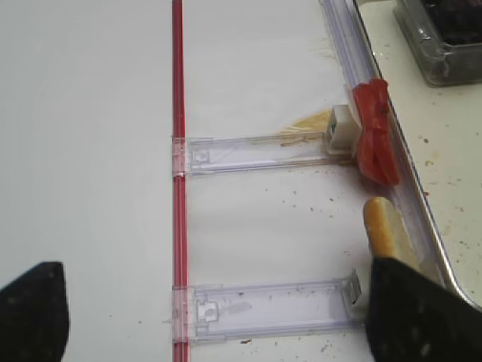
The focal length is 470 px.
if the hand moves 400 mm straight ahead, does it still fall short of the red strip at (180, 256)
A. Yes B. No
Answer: B
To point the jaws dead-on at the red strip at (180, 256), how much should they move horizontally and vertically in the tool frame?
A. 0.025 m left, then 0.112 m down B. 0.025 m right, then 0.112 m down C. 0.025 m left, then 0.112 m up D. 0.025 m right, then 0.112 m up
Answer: A
